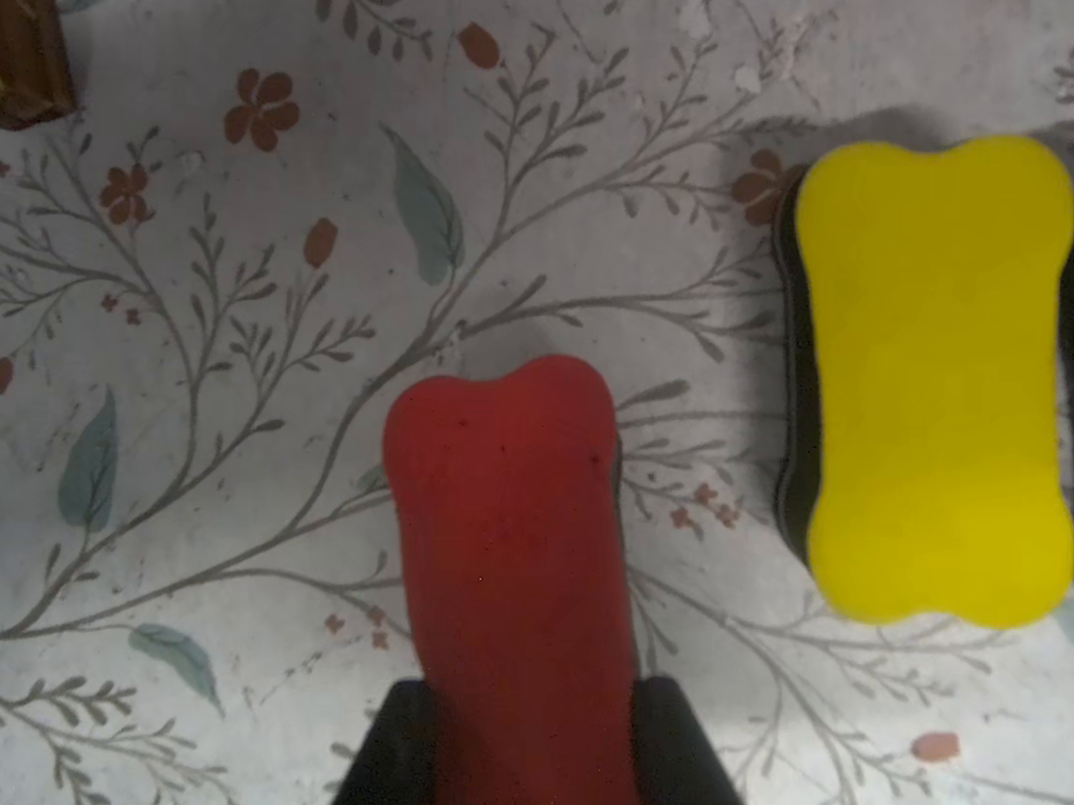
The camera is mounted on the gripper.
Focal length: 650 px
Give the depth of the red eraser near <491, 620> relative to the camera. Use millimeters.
86 millimeters
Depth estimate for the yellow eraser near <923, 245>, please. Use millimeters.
97 millimeters
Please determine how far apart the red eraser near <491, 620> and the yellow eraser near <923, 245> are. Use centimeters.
8.1 centimeters
